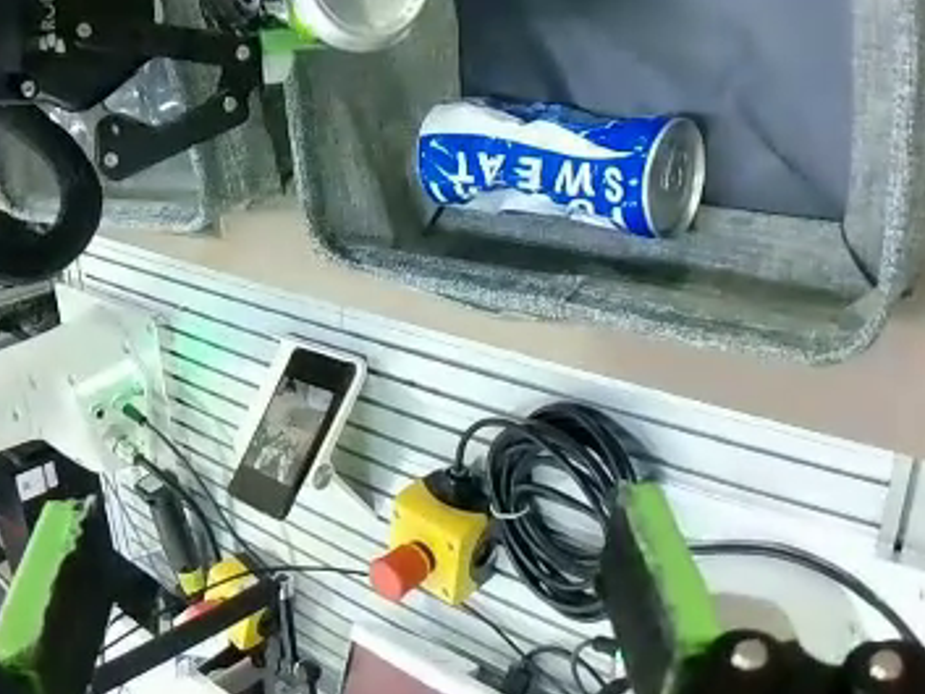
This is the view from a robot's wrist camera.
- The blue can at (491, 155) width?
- About 4.6 centimeters.
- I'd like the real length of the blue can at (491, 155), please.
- About 13.3 centimeters.
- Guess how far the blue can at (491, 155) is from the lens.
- About 41.7 centimeters.
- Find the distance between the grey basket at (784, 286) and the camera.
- About 36.1 centimeters.
